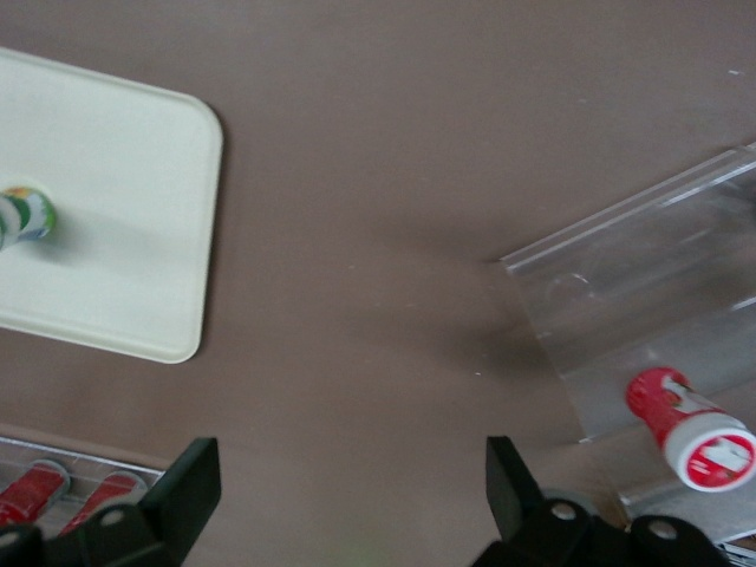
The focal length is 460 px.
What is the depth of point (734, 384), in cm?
38.7
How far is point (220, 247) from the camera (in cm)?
44.2
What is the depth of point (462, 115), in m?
0.395
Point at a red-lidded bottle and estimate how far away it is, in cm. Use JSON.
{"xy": [691, 429], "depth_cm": 30.4}
